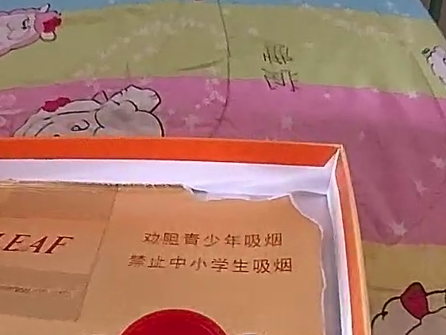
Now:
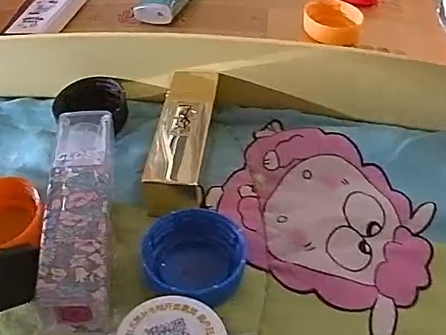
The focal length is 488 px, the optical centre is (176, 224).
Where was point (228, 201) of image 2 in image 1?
out of view
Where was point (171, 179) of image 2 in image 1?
out of view
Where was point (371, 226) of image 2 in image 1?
out of view
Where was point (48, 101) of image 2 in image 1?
out of view
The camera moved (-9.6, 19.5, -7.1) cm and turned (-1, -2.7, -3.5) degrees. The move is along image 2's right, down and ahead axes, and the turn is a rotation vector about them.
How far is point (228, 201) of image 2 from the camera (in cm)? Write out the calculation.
Same point in image 1: out of view, so can't triangulate
Depth ~ 16.6 cm
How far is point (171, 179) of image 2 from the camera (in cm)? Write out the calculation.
Same point in image 1: out of view, so can't triangulate
Depth ~ 15.3 cm
